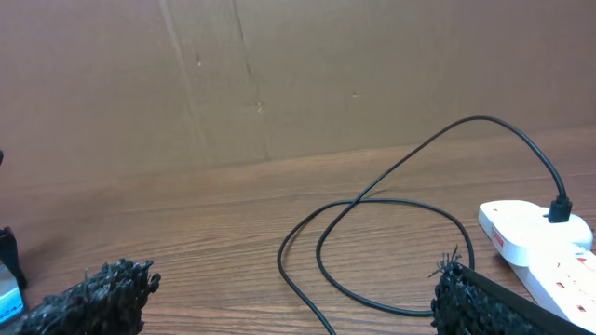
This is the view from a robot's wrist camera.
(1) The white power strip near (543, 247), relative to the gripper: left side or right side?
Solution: right
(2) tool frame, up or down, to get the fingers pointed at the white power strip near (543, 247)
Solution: down
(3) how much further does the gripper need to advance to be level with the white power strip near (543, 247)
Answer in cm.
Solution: 13.6
